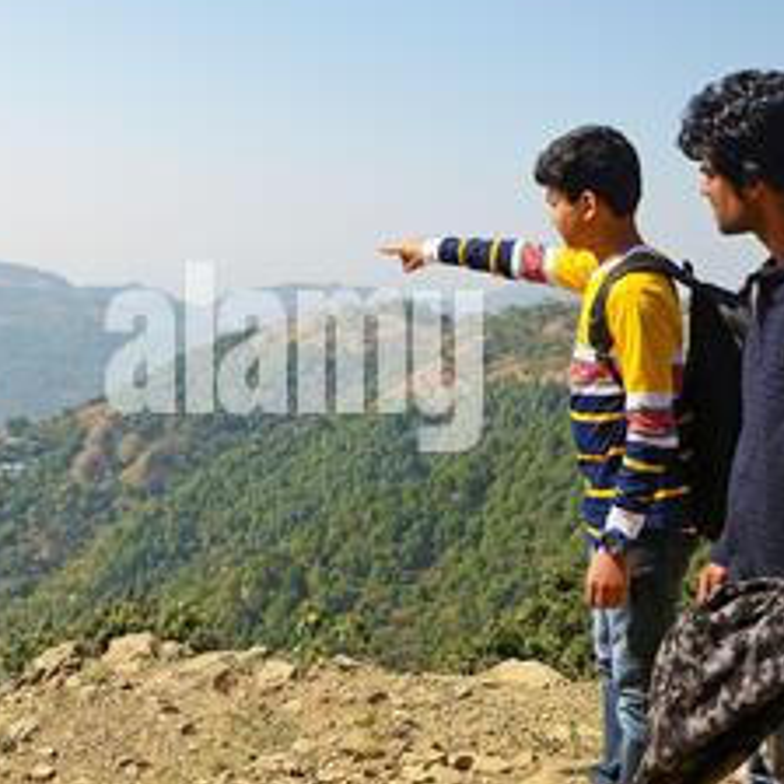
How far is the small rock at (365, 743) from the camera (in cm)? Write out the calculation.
Edges: (342, 748), (386, 749)
Actual size ≈ 18.3 cm
Size in the image = sqrt((386 - 342)^2 + (749 - 748)^2) = 44 px
Focal length ≈ 1200 px
Depth = focal length * actual size / size in the image = 1200 * 18.3 / 44 = 499.1 cm
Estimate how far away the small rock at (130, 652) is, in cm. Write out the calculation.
Edges: (102, 655), (159, 649)
Actual size ≈ 32.3 cm
Size in the image = sqrt((159 - 102)^2 + (655 - 649)^2) = 57 px
Depth = focal length * actual size / size in the image = 1200 * 32.3 / 57 = 680.0 cm
